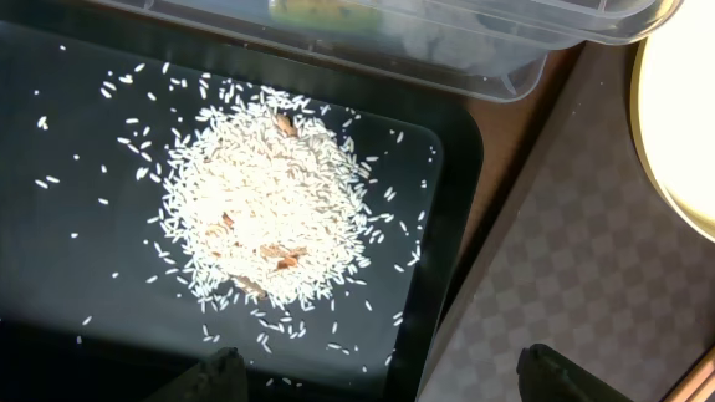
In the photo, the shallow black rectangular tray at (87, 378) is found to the left of the gripper.
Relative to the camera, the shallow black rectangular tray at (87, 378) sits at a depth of 22.0 centimeters.
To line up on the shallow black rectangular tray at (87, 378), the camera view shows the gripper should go down.
